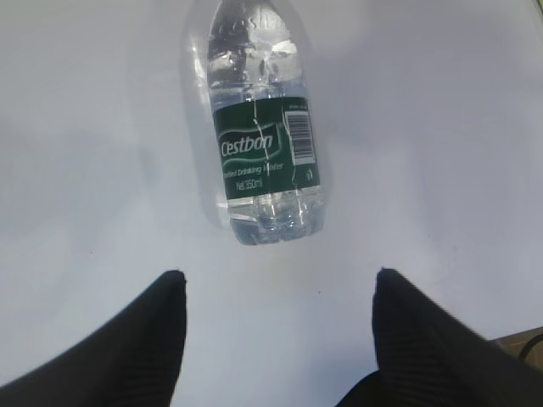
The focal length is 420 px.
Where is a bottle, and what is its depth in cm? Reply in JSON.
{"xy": [255, 76], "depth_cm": 23.5}
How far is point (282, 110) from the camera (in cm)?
23.5
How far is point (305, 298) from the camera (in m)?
0.294
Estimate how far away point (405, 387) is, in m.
0.096
